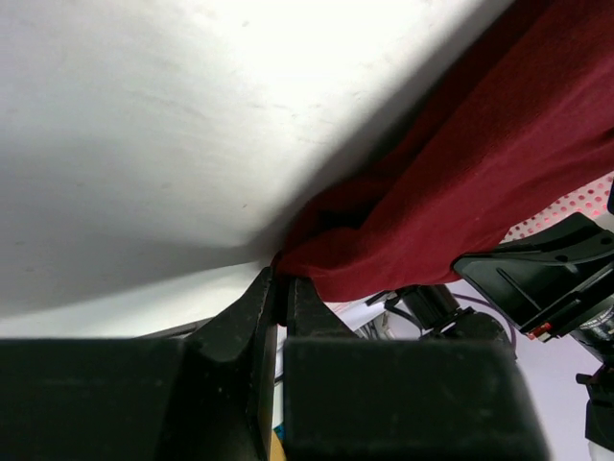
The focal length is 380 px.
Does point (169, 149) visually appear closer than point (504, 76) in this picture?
Yes

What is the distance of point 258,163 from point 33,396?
2.86 inches

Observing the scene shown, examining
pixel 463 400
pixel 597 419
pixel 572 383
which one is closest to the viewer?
pixel 463 400

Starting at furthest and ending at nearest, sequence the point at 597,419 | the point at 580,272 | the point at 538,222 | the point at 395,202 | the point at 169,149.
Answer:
the point at 538,222, the point at 597,419, the point at 580,272, the point at 395,202, the point at 169,149

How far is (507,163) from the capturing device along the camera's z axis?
154mm

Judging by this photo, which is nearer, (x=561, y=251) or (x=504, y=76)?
(x=504, y=76)

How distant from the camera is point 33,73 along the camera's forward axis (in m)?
0.050

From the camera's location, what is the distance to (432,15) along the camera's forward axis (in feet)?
0.266

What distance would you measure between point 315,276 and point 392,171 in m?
0.046

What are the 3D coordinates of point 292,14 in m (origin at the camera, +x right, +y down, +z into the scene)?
(-0.001, -0.037, 0.063)

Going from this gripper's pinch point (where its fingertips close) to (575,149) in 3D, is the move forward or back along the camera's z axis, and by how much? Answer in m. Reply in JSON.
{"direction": "forward", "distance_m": 0.035}

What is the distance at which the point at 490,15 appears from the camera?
0.092 m

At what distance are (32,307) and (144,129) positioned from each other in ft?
0.213

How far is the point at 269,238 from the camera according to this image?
140mm

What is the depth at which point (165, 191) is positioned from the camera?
0.282 feet

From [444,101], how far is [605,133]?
13.9cm

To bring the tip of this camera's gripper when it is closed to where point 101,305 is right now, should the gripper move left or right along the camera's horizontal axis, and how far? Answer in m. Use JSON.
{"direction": "left", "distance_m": 0.057}

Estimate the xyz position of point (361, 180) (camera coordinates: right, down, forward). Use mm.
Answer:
(21, -18, 128)

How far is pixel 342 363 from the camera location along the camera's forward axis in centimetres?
3.3

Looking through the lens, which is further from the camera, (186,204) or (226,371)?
(186,204)

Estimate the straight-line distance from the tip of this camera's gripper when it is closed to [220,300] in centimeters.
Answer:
4.2

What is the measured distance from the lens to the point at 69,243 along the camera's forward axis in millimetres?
84

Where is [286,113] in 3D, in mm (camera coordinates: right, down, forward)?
(-3, -27, 84)

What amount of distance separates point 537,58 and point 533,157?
7.8 cm

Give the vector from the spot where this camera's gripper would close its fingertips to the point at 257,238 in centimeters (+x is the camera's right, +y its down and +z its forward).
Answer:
(-1.0, -1.5, -1.4)

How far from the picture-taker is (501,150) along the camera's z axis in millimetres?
110

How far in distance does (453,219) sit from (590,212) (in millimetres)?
383
